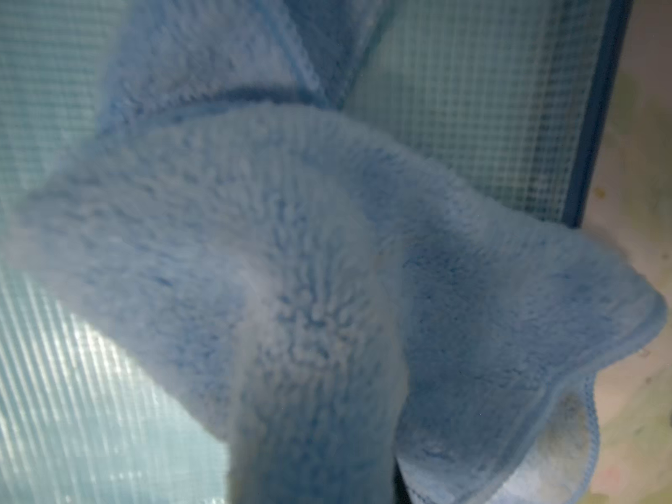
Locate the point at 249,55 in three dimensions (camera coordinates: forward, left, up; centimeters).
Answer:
(7.0, 2.1, 4.4)

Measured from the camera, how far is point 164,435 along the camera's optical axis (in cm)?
11.6

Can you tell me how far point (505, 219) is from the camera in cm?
8.4

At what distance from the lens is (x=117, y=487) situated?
0.125 meters

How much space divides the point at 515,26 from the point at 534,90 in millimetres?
17

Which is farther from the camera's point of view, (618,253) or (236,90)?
(618,253)

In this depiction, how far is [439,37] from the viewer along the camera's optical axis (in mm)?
78

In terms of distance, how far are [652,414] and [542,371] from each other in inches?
2.86

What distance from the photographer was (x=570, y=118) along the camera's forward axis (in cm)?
8.4

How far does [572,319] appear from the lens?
8.7 cm

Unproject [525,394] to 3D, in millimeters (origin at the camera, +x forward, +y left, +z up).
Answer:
(91, -64, -45)

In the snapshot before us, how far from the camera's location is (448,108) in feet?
0.273

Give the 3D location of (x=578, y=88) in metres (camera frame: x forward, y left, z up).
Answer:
(0.081, -0.072, 0.045)

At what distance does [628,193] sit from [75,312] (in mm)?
174

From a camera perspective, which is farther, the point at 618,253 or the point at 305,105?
the point at 618,253

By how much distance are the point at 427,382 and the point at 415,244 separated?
4.5cm

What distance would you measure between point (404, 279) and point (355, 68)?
5.8 centimetres

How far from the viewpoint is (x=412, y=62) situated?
0.261ft

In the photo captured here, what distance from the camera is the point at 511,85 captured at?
81 millimetres

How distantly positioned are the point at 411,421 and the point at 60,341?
126mm
